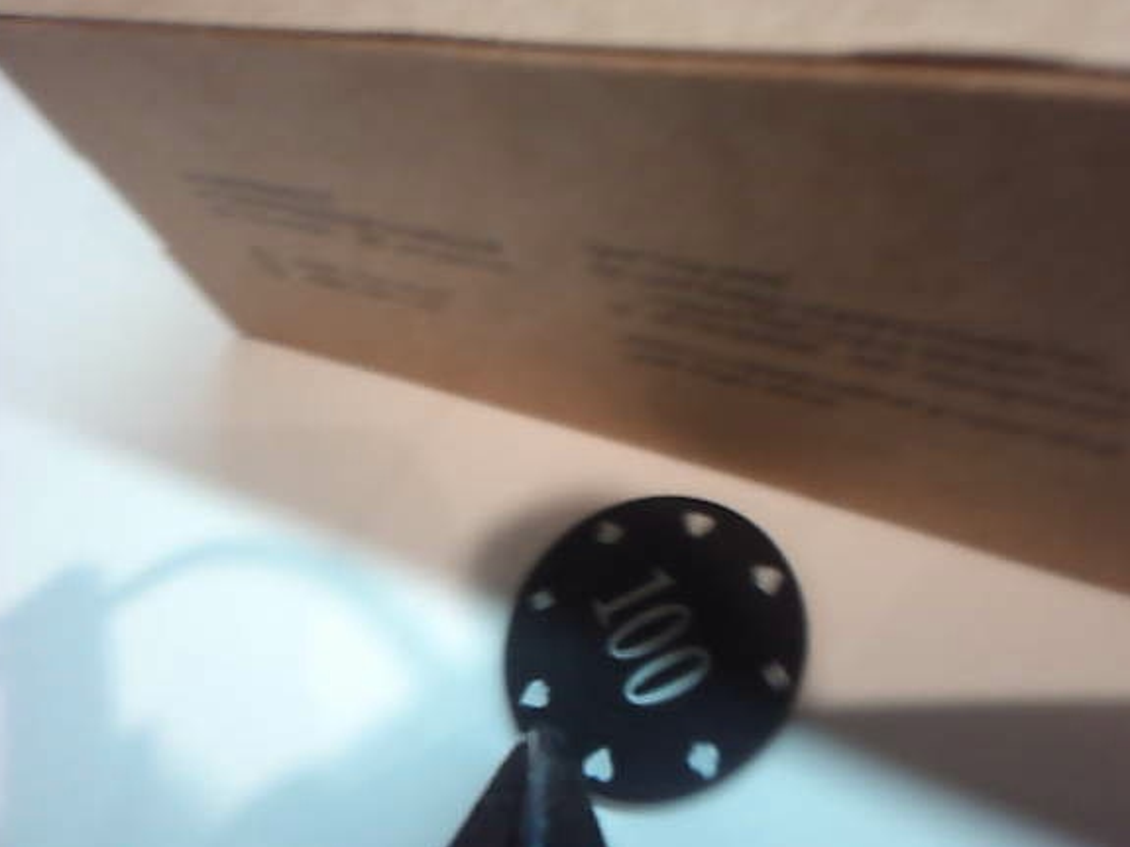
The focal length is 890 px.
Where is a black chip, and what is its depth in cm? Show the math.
Location: (659, 620)
Endpoints: (550, 548), (765, 739)
Size in pixels = √((765 − 550)² + (739 − 548)²) = 288 px
Real size ≈ 3.7 cm
Depth = focal length × real size / size in pixels = 890 × 3.7 / 288 = 11.4 cm
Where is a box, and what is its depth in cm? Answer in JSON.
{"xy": [873, 236], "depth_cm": 7.7}
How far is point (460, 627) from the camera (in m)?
0.120
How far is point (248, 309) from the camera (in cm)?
15.8
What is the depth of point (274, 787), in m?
0.115
